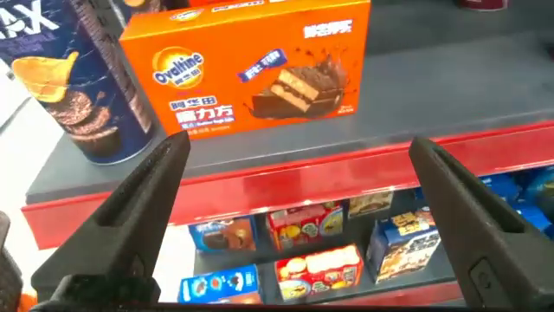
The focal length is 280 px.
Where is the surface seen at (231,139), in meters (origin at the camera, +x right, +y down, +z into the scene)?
(-0.041, -0.018, 0.255)

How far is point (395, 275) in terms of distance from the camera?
0.527 metres

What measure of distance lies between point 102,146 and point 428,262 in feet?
1.899

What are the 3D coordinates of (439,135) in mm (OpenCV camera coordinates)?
(142, -21, 246)

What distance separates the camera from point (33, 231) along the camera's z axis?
23.2cm

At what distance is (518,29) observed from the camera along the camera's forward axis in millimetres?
347

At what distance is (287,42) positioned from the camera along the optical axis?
8.06 inches

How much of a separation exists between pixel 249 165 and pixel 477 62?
0.902ft

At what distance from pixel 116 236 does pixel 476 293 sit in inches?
4.06

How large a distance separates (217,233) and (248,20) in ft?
1.533

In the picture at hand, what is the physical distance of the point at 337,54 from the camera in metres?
0.216

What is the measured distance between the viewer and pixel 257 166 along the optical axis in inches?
9.43

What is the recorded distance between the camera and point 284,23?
195 mm

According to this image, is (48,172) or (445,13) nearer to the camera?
(48,172)

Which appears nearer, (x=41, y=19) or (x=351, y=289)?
(x=41, y=19)

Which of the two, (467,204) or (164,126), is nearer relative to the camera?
(467,204)

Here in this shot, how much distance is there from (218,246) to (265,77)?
18.23 inches

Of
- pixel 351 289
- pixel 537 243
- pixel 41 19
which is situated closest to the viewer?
pixel 537 243

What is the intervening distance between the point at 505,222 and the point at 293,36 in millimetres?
170

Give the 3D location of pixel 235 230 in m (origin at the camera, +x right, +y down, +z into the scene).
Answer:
(-0.083, 0.142, 0.569)

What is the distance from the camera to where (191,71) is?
213mm

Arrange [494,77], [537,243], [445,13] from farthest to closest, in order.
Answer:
[445,13]
[494,77]
[537,243]

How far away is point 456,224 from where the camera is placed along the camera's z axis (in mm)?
92
